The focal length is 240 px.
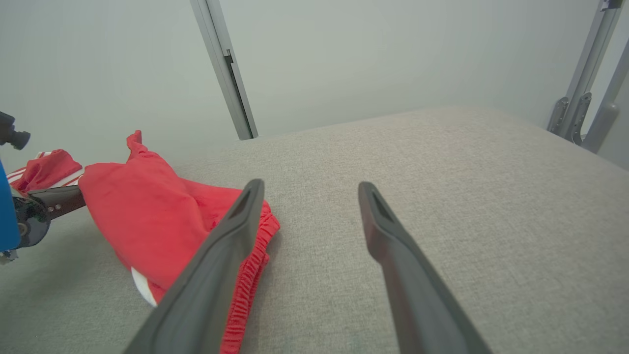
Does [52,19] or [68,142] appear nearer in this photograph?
[52,19]

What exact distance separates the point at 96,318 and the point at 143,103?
26.43 inches

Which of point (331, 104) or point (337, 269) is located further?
point (331, 104)

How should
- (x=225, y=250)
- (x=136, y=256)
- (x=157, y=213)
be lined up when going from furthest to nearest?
(x=157, y=213), (x=136, y=256), (x=225, y=250)

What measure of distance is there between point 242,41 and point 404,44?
42.3cm

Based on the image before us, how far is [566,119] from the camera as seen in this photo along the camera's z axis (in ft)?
2.317

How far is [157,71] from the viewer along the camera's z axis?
64.4 centimetres

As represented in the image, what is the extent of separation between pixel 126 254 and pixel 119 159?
2.546ft

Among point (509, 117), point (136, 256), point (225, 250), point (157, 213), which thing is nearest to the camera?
point (225, 250)

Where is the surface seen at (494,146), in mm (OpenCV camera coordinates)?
(237, -35, 308)

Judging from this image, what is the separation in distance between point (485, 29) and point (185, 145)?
0.914m

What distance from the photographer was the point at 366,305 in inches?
6.87

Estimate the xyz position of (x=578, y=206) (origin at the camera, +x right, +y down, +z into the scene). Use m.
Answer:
(0.249, 0.031, 0.212)

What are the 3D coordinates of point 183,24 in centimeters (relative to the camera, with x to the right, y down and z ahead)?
(-32.6, -37.3, 58.9)

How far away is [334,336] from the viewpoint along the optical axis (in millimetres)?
163

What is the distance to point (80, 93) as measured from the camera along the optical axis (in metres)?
0.663

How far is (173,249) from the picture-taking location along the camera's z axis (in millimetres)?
184

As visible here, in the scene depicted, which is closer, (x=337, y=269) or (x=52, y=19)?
(x=337, y=269)

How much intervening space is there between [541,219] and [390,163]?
6.14 inches

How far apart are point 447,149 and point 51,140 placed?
3.635ft

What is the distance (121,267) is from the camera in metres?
0.230

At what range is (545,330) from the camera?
14.5cm

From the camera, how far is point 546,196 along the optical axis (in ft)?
0.747
